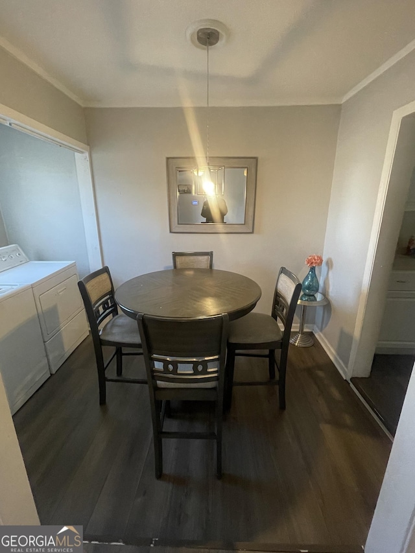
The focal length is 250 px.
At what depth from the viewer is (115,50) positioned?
1.60 m

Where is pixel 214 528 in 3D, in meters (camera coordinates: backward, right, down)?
(-1.21, 0.03, 1.20)

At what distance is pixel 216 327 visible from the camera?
1.17 meters

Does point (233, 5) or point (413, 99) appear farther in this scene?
point (413, 99)

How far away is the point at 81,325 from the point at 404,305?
10.5 feet

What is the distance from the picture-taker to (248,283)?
6.67ft

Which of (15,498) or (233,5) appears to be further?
(233,5)

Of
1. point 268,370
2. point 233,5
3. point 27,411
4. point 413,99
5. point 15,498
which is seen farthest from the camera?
point 268,370

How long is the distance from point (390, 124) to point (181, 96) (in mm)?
1695

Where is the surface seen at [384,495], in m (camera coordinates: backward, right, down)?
(-1.01, 0.70, 0.87)

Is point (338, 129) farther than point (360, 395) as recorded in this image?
Yes

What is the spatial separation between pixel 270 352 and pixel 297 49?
2100 mm

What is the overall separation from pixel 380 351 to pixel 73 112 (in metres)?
3.65

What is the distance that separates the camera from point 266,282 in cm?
286

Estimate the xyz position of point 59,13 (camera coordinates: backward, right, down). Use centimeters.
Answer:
(-128, -74, -132)

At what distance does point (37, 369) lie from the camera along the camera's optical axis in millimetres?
2086

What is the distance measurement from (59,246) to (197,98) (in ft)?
6.89

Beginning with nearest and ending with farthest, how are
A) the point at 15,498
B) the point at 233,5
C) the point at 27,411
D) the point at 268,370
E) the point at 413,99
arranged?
the point at 15,498 → the point at 233,5 → the point at 413,99 → the point at 27,411 → the point at 268,370

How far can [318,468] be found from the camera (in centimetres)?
149

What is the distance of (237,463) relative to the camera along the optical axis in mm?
1508

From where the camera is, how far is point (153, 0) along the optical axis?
3.91ft

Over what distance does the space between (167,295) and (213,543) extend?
1.30 metres

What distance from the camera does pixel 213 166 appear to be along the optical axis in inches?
99.6
